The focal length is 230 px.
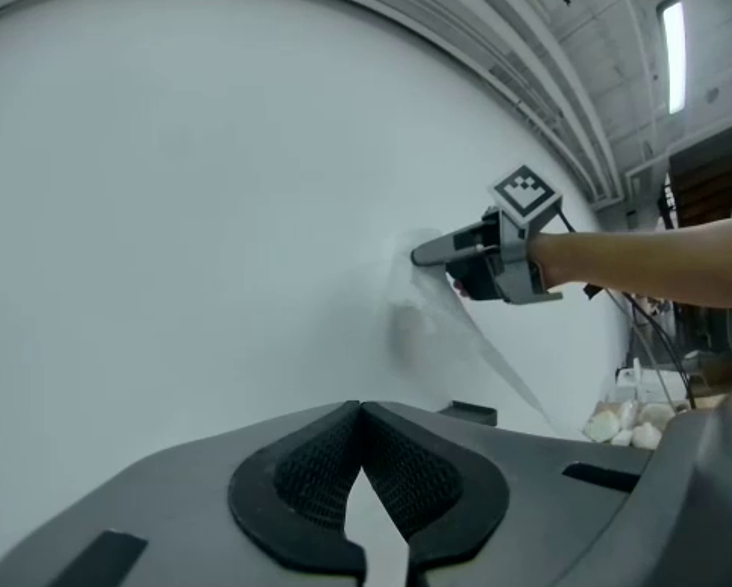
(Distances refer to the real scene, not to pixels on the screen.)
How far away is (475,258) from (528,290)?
0.08m

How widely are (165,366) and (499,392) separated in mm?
553

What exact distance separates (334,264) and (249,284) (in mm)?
111

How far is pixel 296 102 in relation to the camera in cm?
33.1

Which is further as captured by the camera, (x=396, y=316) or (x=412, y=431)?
(x=396, y=316)

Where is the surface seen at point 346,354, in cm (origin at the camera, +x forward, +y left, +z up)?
(28.1, 2.4, -7.6)

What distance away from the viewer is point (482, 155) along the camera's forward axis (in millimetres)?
655

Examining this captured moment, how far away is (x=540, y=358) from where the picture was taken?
1.778 ft

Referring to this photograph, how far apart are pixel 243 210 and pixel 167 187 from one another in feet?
0.34

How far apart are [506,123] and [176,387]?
5.322ft

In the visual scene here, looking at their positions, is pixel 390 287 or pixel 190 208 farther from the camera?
pixel 390 287

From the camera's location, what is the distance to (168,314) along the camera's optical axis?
0.19 metres

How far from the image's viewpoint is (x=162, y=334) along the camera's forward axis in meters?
0.18

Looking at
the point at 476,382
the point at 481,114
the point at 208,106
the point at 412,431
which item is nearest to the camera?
the point at 412,431

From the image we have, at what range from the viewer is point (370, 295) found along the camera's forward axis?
1.043 feet

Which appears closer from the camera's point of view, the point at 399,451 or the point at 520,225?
the point at 399,451

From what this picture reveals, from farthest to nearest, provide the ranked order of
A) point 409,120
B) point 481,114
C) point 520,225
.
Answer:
point 481,114
point 409,120
point 520,225

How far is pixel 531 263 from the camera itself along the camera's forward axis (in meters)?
0.23

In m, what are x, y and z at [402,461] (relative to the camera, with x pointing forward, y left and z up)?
(0.075, -0.014, -0.064)

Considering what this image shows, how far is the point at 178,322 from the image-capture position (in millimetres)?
193

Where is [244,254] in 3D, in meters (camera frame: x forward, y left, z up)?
(0.244, 0.141, 0.046)

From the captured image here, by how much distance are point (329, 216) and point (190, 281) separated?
19.9 cm

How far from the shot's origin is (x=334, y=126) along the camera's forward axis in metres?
0.36
